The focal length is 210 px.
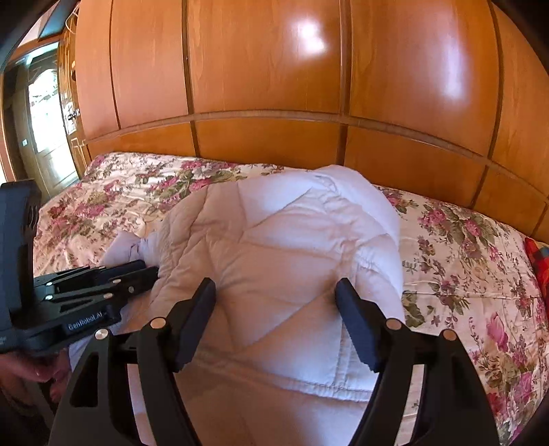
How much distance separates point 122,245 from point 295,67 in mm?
451

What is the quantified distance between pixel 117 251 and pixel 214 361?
0.167 metres

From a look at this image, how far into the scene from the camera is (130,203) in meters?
0.413

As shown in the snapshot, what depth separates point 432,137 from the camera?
1.095 feet

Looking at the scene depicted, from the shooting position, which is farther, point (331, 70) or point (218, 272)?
point (331, 70)

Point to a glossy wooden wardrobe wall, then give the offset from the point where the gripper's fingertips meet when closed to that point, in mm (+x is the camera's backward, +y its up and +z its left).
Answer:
[275,86], offset (-261, 356, -3)

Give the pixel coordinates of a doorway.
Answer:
(45,113)

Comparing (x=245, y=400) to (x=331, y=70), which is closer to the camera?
(x=245, y=400)

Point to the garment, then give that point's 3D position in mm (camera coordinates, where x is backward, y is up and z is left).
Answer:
[285,247], at (-140, -12, -8)

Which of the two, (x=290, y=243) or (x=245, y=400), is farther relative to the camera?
(x=290, y=243)

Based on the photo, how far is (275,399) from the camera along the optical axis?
77 mm

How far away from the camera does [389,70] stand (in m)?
0.285

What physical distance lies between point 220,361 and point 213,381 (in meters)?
0.012

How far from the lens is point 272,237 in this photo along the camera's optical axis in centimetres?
14.5

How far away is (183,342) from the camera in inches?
2.67

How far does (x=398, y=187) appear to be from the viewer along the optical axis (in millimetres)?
436

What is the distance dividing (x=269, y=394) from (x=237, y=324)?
0.138ft

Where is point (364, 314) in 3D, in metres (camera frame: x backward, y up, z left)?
(-0.080, -0.037, -0.040)

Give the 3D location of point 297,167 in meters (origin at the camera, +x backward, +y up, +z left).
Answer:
(-0.499, 0.153, -0.060)

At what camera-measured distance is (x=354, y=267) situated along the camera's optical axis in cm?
13.2
